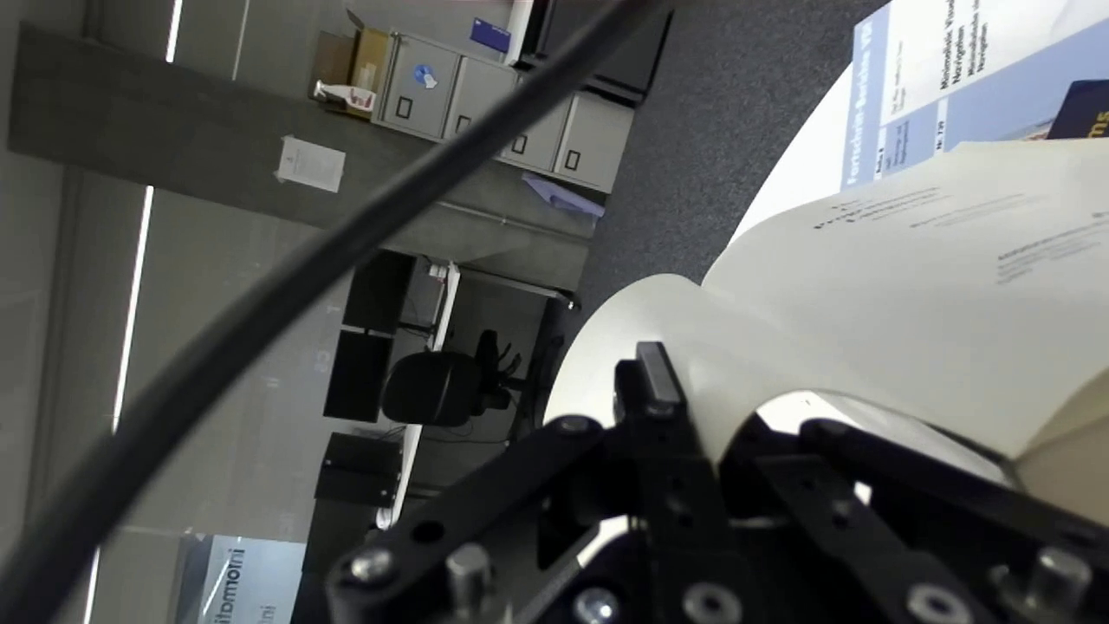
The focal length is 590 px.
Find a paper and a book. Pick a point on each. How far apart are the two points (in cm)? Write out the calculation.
Paper: at (309, 165), depth ≈ 306.4 cm
Book: at (968, 66), depth ≈ 37.5 cm
Gap across the image ≈ 160.0 cm
Depth gap = 306.4 − 37.5 = 268.9 cm
Total distance = √(gap across the image² + depth gap²) = √(160.0² + 268.9²) = 312.9 cm
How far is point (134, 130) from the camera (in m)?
2.86
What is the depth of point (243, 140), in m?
2.98
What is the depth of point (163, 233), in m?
3.36
